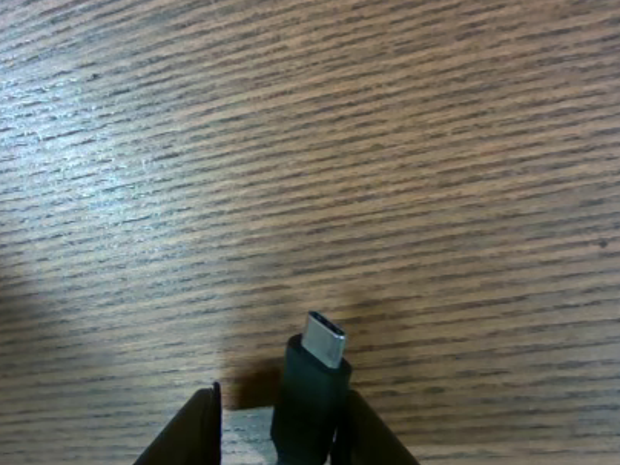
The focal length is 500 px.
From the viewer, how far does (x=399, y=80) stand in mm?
85

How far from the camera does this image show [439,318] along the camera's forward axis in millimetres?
92

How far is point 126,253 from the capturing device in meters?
0.10

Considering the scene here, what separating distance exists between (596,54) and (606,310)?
0.04 metres

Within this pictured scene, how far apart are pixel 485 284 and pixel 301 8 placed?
0.06 metres

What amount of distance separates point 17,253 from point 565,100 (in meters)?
0.11

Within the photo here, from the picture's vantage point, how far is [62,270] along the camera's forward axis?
101 mm

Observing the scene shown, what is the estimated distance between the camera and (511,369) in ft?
0.30

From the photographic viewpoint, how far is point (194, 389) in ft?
0.34

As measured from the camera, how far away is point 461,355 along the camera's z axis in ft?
0.30

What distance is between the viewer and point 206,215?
94mm

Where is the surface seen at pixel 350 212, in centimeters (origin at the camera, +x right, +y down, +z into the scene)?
(0.7, -0.4, 9.0)

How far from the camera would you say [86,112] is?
9.4 cm

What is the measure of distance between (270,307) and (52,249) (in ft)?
0.16

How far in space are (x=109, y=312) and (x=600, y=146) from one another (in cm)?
9.6

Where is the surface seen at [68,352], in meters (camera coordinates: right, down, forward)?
(-0.053, 0.026, 0.105)

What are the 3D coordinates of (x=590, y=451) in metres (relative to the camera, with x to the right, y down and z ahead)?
(0.051, 0.040, 0.093)
